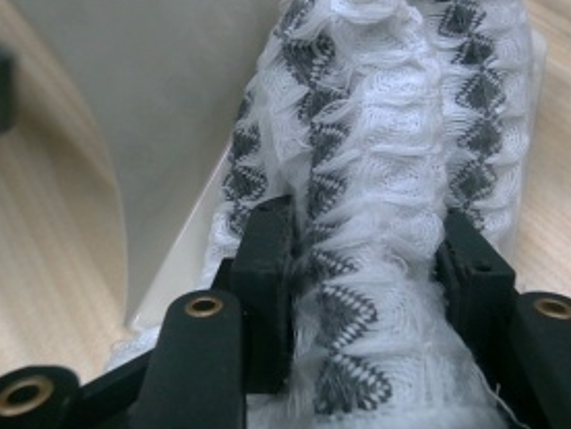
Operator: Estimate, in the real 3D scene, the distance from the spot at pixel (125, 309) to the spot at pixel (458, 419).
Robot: 84 mm
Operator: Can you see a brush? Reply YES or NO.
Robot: NO
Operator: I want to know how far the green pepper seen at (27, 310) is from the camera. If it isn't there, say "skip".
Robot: skip
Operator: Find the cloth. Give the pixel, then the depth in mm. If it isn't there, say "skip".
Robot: (392, 112), 79 mm
